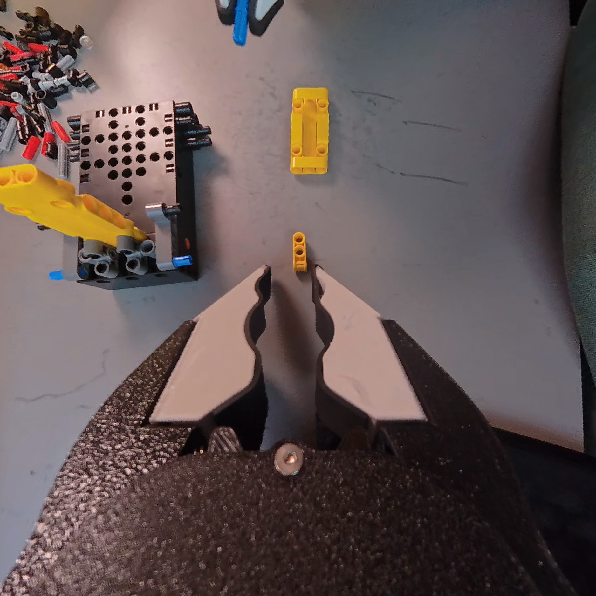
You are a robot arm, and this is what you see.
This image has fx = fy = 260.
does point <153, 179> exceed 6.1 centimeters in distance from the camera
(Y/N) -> Y
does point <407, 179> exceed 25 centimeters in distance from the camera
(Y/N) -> N
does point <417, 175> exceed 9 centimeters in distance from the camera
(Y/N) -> Y
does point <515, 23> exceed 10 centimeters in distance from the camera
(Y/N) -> Y
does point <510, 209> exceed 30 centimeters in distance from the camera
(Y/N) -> N
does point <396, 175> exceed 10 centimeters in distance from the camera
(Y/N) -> Y
